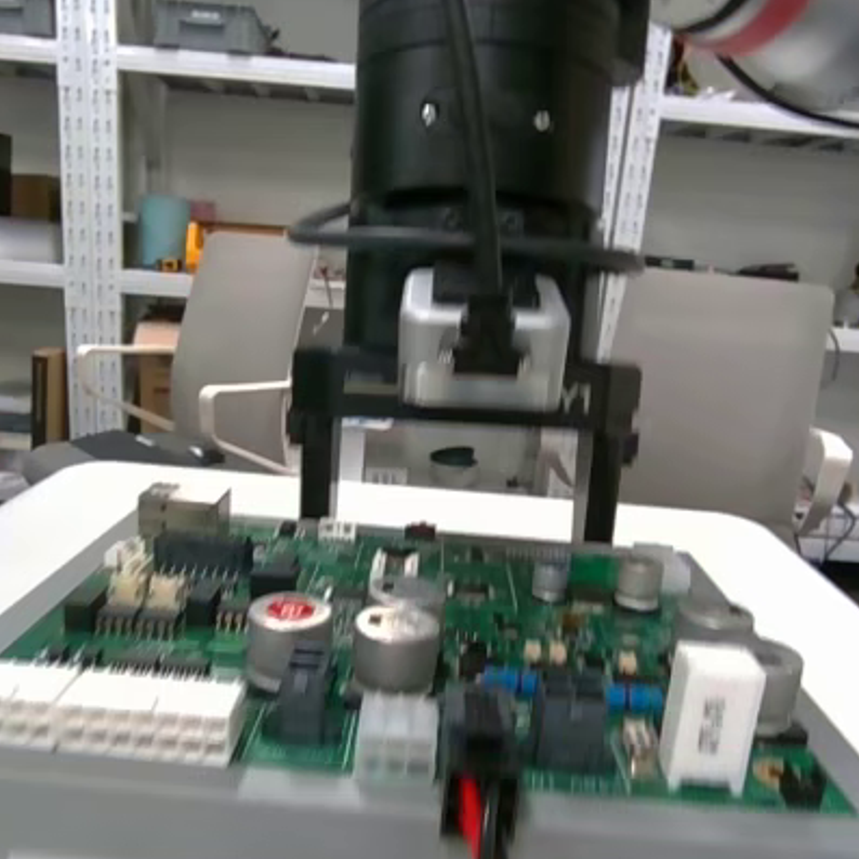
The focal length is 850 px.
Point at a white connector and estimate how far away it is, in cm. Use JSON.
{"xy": [390, 741], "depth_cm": 15.1}
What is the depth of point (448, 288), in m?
0.205
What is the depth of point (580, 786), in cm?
15.4
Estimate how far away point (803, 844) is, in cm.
14.1
